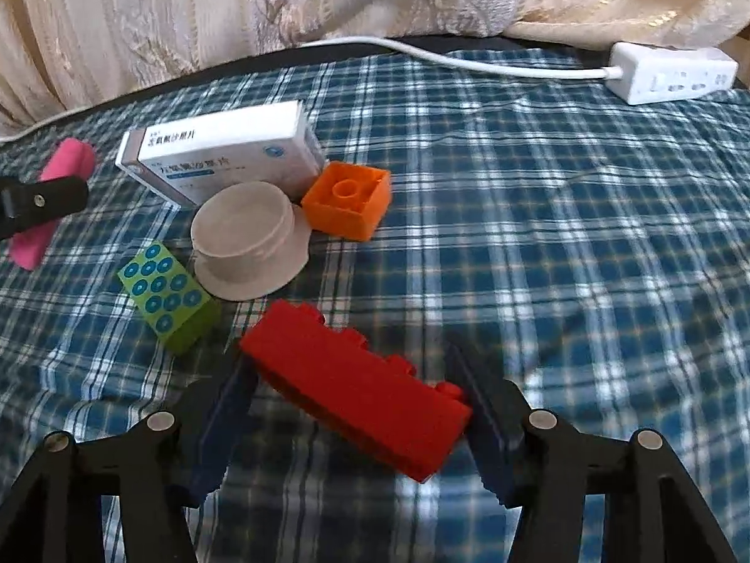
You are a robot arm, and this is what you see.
Prompt: The white cap width? Tell me briefly.
Response: That'd be about 5.6 centimeters.

Prompt: As seen in the photo, which lies farther from the camera: the white cap or the white power strip? Tell me briefly.
Response: I think the white power strip.

